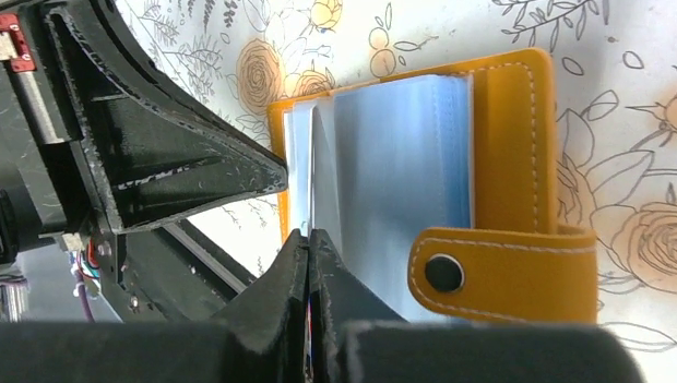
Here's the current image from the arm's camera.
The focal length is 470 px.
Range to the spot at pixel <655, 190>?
About 14 cm.
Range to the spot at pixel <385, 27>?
About 19 cm.
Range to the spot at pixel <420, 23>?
About 18 cm.
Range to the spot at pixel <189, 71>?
About 29 cm.
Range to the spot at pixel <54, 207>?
About 18 cm.
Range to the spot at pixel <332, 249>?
About 12 cm.
